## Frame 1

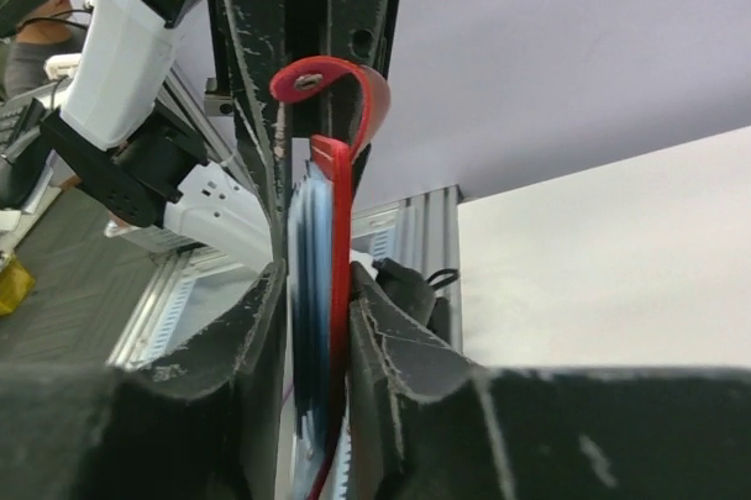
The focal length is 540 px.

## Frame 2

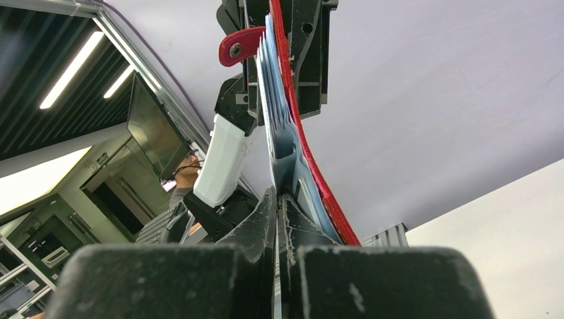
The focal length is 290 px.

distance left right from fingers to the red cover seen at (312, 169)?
1.7 cm right

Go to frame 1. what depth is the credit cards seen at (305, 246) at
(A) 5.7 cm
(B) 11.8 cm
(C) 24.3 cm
B

